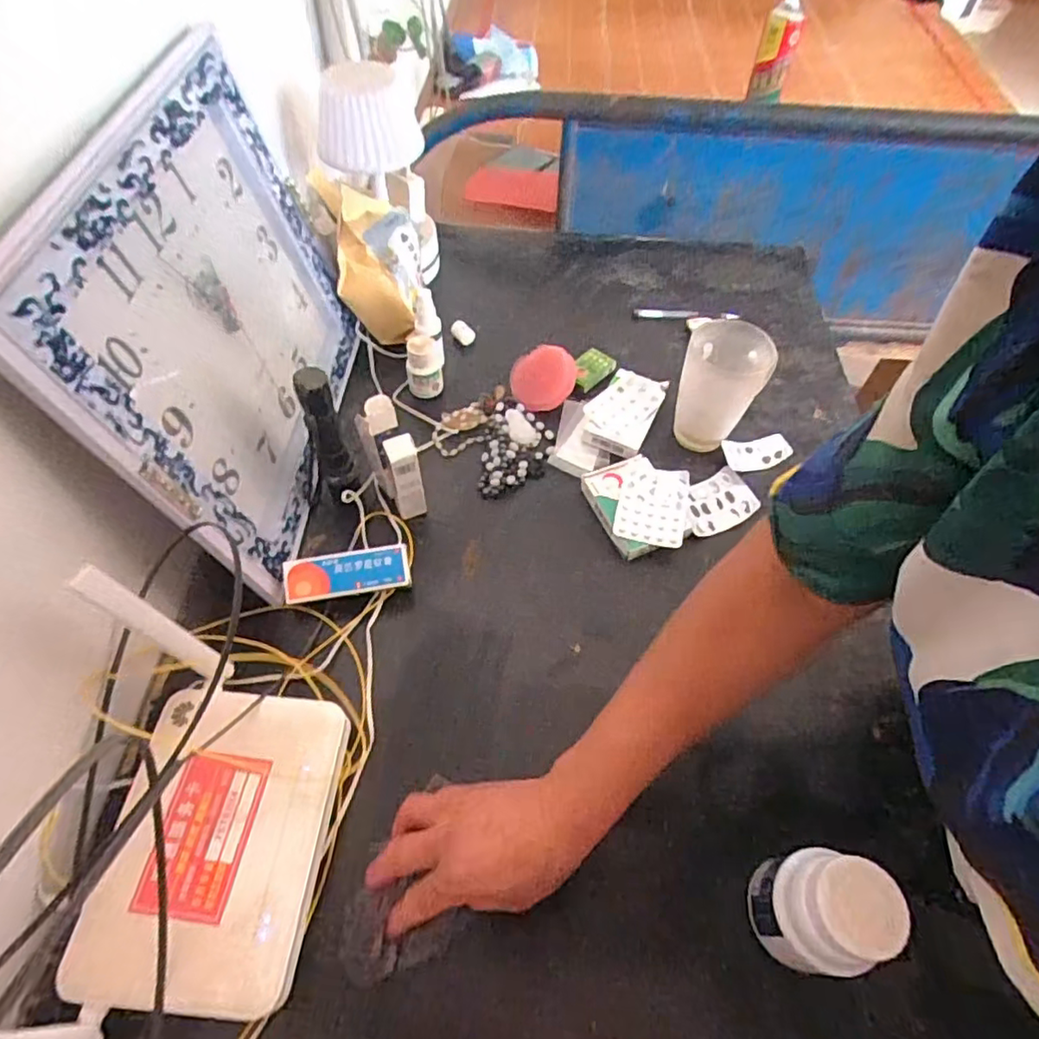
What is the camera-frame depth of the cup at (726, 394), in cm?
64.2
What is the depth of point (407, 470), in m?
0.570
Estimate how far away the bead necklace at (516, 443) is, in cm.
65.8
